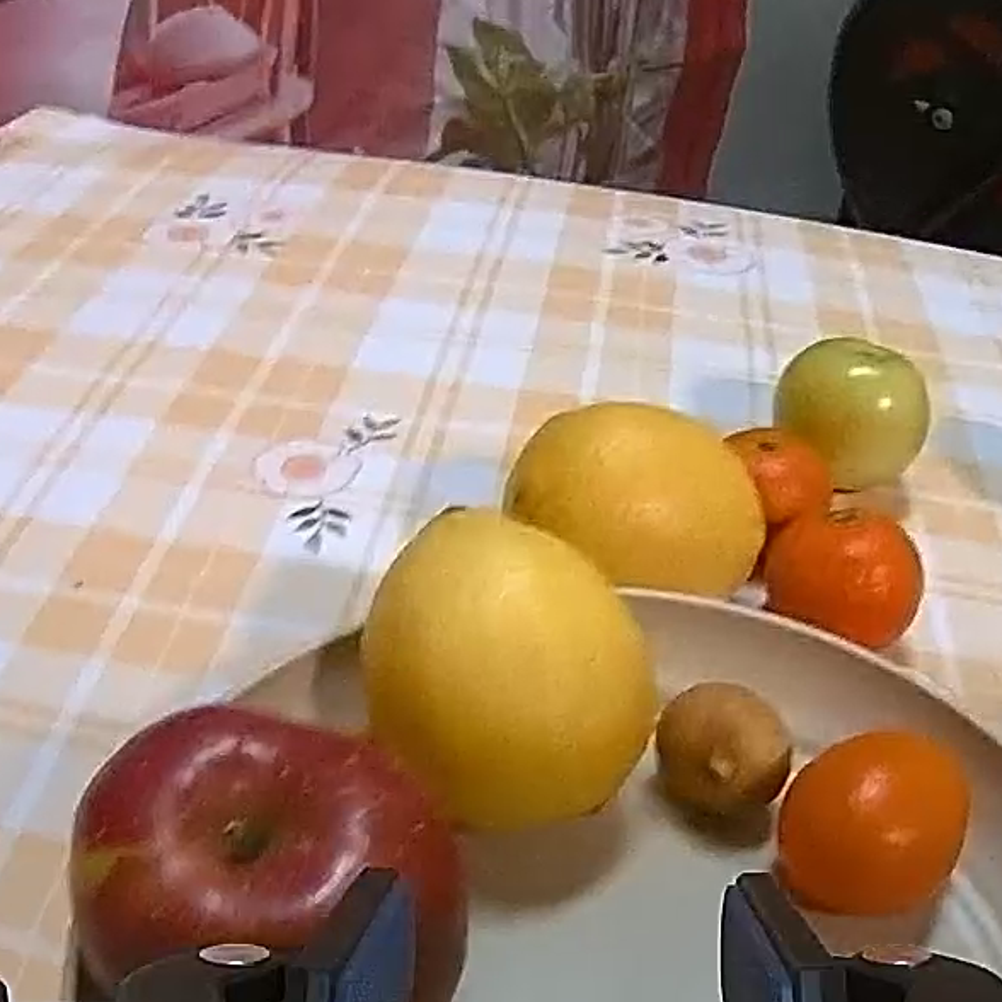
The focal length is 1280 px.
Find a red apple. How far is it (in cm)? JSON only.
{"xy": [224, 825], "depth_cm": 18.1}
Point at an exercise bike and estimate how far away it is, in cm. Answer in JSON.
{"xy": [999, 70], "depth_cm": 133.8}
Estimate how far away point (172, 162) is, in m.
0.548
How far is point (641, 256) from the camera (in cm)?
50.7
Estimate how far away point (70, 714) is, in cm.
27.6
